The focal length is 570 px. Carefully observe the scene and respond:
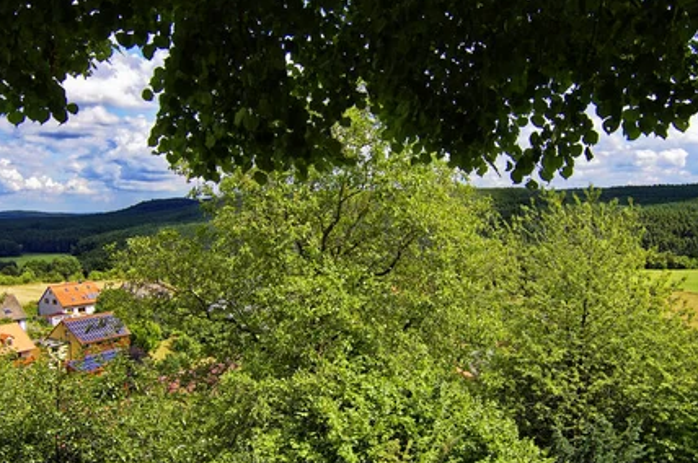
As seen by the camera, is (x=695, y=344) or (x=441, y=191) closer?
(x=441, y=191)

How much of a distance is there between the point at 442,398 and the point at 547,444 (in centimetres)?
936

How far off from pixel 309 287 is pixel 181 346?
3463 millimetres

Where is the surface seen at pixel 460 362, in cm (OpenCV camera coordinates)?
(285, 335, 1436)

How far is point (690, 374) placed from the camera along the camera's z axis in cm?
1796

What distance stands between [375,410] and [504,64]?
7.14 metres

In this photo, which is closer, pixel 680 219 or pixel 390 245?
pixel 390 245

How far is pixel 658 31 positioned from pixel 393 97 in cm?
150

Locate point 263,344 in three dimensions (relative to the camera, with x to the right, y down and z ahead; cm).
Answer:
(-185, 246, 1239)

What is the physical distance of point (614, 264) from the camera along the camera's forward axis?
18.5m

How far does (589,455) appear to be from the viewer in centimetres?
1490

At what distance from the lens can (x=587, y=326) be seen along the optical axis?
17771 millimetres

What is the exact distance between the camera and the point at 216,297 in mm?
13475

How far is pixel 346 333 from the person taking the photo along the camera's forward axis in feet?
40.3

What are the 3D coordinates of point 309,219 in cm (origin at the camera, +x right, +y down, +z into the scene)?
(-93, -28, 1355)

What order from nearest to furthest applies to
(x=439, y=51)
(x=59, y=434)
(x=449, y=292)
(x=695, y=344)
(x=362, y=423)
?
(x=439, y=51) → (x=59, y=434) → (x=362, y=423) → (x=449, y=292) → (x=695, y=344)

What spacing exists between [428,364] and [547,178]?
24.6ft

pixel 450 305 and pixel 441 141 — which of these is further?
pixel 450 305

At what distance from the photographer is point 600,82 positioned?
3.20 m

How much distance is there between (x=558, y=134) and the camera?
3546mm

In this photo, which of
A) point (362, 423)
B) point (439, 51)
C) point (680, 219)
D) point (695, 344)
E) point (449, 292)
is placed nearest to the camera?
point (439, 51)

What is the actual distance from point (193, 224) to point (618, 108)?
42.5 feet

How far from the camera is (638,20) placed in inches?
117
